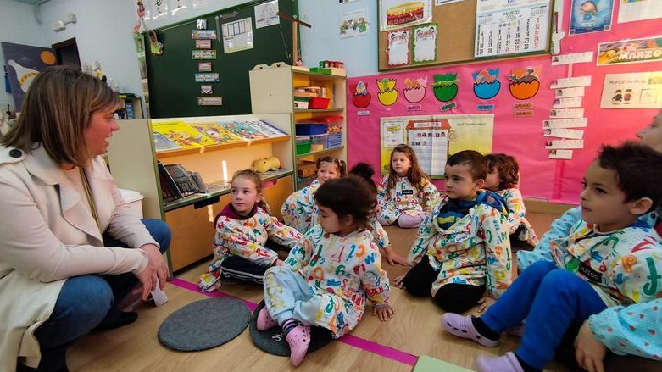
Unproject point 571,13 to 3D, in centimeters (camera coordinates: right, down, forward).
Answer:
(176, -126, 254)

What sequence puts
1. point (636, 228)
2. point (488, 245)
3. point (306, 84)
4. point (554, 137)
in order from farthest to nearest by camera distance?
point (306, 84) > point (554, 137) > point (488, 245) > point (636, 228)

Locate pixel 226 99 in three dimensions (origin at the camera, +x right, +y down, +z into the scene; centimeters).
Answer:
(-129, -107, 421)

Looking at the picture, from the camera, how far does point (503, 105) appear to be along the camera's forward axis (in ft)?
9.56

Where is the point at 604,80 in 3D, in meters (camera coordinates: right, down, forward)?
(1.99, -0.77, 2.54)

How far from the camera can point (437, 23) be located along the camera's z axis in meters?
2.97

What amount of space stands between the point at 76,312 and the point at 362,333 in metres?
1.05

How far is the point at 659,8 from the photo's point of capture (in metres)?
2.32

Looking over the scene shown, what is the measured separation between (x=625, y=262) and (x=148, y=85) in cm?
531

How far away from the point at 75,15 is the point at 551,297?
264 inches

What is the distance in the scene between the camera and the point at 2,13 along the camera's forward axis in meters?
4.92

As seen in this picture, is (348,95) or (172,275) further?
(348,95)

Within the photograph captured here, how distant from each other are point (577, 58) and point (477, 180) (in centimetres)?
172

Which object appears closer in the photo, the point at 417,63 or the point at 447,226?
the point at 447,226

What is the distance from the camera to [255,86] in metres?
3.21

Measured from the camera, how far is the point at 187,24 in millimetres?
4222

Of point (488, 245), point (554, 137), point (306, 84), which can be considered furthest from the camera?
point (306, 84)

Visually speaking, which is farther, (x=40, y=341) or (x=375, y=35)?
(x=375, y=35)

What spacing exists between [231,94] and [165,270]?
3.14 m

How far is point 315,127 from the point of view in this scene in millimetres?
3297

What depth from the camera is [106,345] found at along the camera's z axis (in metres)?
1.43

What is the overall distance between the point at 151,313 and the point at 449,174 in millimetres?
1589

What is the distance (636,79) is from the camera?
246 centimetres
